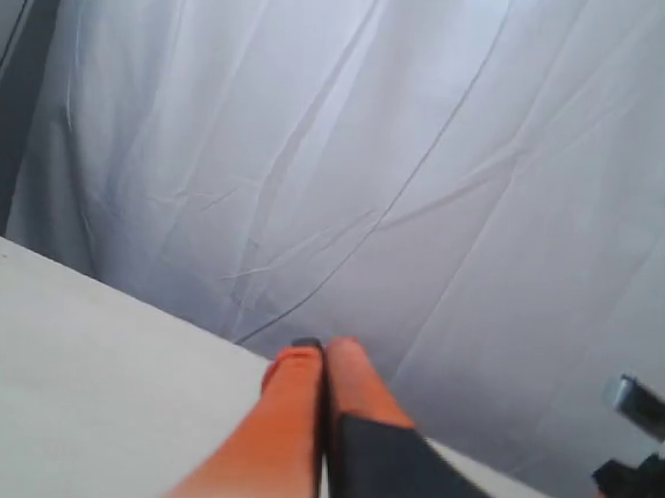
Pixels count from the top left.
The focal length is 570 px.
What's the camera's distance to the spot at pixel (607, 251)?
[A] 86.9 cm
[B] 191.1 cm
[A]
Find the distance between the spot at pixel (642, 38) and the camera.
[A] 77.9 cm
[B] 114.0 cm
[A]
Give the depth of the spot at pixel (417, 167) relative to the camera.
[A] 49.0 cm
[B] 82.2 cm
[B]
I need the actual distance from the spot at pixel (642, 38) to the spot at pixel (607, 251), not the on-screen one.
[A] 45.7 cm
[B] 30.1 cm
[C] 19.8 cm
[B]
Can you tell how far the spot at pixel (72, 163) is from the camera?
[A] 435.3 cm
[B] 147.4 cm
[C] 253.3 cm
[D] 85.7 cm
[D]
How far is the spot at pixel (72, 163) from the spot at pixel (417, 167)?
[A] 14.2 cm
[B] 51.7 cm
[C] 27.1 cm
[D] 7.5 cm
[B]
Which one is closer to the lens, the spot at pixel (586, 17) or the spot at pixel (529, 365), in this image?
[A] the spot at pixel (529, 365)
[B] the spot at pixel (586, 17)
[B]
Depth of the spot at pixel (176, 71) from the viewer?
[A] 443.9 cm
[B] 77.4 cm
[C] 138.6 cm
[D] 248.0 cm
[B]
